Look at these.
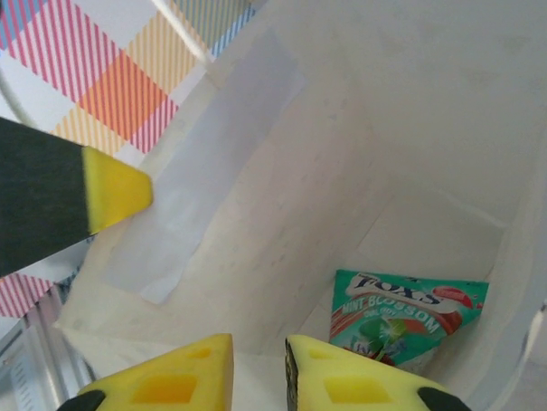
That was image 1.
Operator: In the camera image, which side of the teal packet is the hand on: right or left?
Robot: Left.
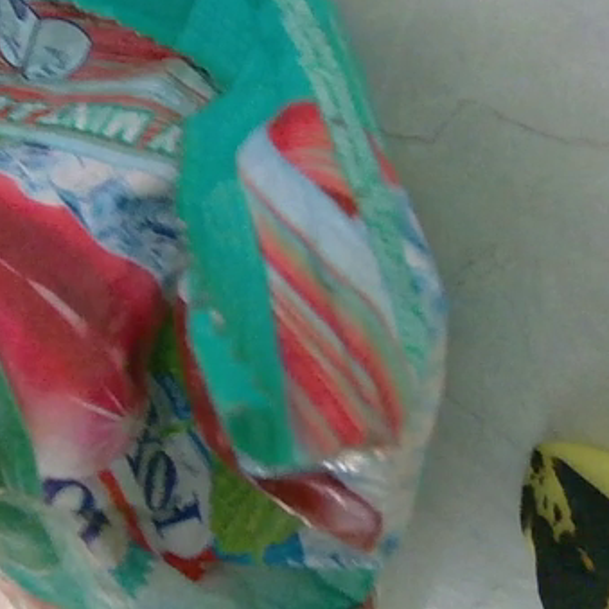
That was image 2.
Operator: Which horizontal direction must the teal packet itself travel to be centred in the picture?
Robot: Right.
